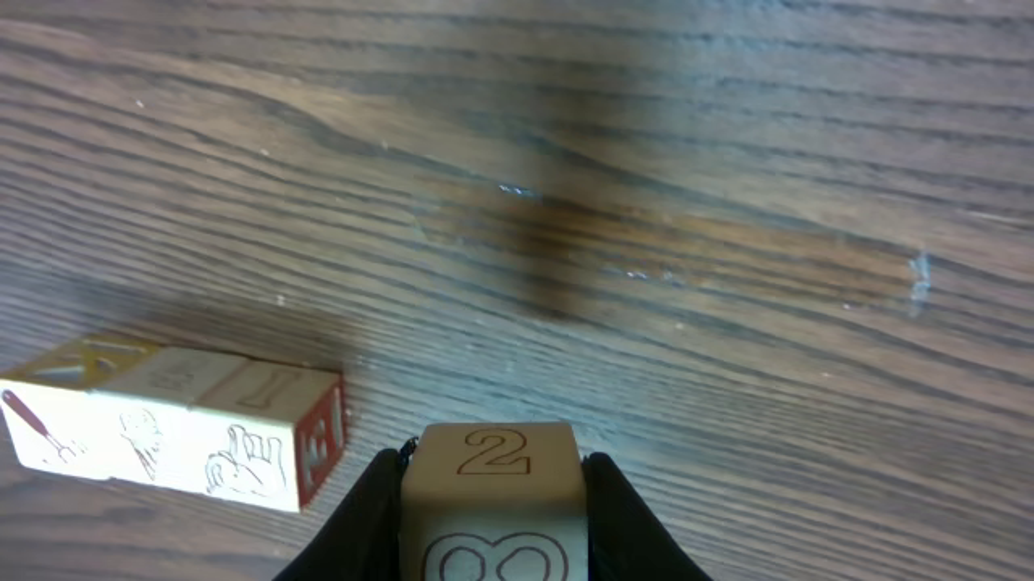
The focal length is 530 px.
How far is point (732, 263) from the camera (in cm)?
13.2
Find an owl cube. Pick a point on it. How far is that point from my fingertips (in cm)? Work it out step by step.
Where the fingertips would meet: at (511, 480), depth ≈ 9.5 cm
Owl cube: at (493, 483), depth ≈ 7.8 cm
Ahead = object depth - fingertip depth = 7.8 - 9.5 = -1.7 cm
Right of the fingertips ≈ -0.3 cm
Down from the fingertips ≈ -0.6 cm
Total distance = √(ahead² + right² + down²) = √((-1.7)² + (-0.3)² + (-0.6)²) = 1.8 cm
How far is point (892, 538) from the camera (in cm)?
15.2
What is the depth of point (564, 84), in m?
0.125
